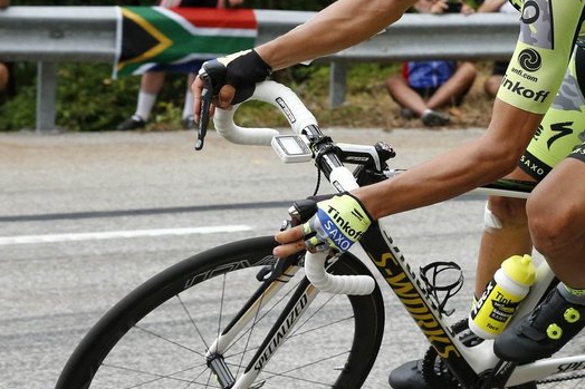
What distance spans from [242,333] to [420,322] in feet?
1.63

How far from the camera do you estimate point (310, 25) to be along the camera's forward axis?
3.83 m

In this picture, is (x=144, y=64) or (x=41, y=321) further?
(x=144, y=64)

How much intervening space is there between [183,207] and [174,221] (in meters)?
0.30

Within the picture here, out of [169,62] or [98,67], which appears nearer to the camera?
[169,62]

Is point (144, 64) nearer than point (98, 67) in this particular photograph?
Yes

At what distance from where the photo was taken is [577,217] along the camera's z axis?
348cm

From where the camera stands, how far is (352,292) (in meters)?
3.54

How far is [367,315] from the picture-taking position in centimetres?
375

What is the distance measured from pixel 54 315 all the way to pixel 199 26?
446 cm

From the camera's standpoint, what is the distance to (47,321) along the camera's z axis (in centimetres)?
528

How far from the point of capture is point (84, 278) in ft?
19.1

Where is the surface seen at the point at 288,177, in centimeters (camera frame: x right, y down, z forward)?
(-2, -10, 779)

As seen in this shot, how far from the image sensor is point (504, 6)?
10.7m

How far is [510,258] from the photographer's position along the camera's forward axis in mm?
3891

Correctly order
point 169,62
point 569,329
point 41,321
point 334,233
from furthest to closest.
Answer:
1. point 169,62
2. point 41,321
3. point 569,329
4. point 334,233

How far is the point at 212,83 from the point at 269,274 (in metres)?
0.53

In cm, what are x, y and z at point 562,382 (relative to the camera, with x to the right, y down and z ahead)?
(83, 58, 405)

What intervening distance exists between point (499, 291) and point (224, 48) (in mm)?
5982

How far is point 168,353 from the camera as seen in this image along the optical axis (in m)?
3.58

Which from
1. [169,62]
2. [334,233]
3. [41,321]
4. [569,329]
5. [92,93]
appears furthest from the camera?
[92,93]

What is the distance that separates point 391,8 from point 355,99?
6.91m

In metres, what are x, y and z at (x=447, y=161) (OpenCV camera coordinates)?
(0.39, -0.08, 3.30)
